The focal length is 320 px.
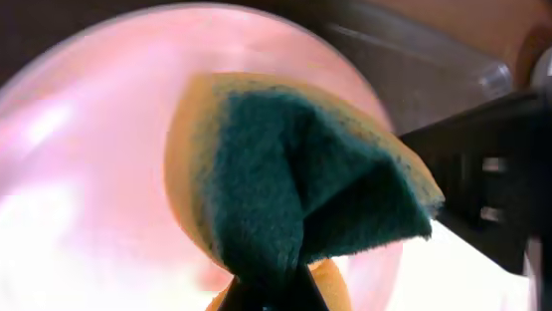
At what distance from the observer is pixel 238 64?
17.1cm

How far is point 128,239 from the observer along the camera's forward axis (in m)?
0.142

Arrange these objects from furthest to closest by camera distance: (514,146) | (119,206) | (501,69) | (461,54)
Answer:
(501,69)
(461,54)
(119,206)
(514,146)

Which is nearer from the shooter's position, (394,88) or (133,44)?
(133,44)

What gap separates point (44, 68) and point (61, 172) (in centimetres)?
4.3

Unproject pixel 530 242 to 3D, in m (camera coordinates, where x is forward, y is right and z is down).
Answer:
(0.122, 0.097, 0.033)

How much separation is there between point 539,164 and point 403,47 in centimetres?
15.0

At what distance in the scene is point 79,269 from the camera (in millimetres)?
133

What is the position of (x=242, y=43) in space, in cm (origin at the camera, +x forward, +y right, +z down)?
(17.3, -1.8, -6.0)

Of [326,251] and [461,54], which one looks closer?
[326,251]

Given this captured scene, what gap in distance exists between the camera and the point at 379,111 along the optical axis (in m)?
0.224

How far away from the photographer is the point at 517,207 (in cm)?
12.4

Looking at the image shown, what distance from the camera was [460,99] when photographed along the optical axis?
276 millimetres

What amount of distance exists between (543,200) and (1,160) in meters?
0.203

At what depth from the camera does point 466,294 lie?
10.50 inches

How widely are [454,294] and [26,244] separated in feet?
0.936

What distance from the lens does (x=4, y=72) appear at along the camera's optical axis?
0.405 ft
